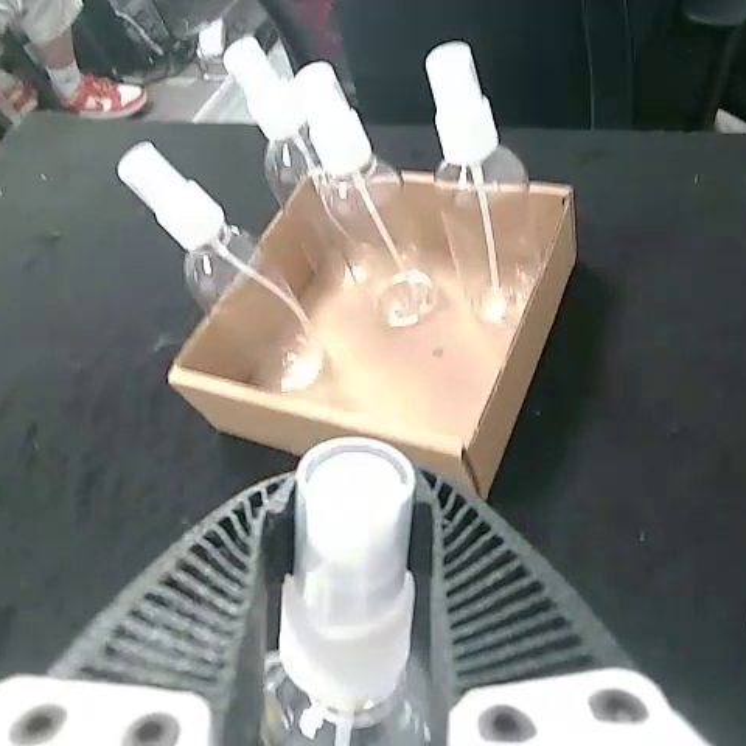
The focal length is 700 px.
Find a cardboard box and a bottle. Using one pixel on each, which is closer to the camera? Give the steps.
Cardboard box: pixel (435, 387), depth ≈ 32.7 cm
Bottle: pixel (223, 260), depth ≈ 29.3 cm
Comparison: 29.3 < 32.7
Closer to the camera: bottle
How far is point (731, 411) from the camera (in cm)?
29.3
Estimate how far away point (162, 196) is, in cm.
26.4
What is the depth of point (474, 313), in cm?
33.9
